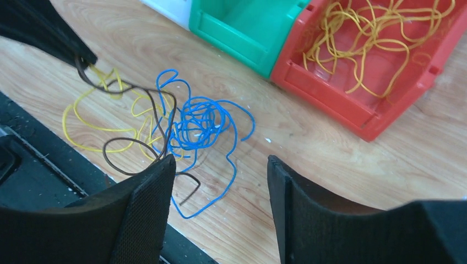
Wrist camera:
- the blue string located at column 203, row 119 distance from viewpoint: 28.4cm
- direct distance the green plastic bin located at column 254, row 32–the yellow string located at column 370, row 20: 14.0cm
